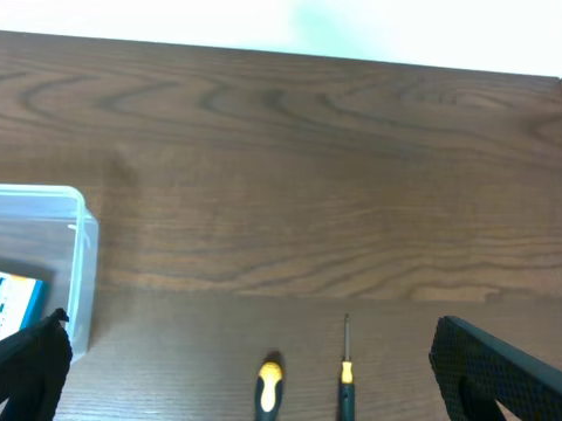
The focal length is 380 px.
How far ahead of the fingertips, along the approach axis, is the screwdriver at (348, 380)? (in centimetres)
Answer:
24.3 cm
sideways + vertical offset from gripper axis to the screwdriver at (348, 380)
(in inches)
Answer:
right 4.5 in, then down 11.4 in
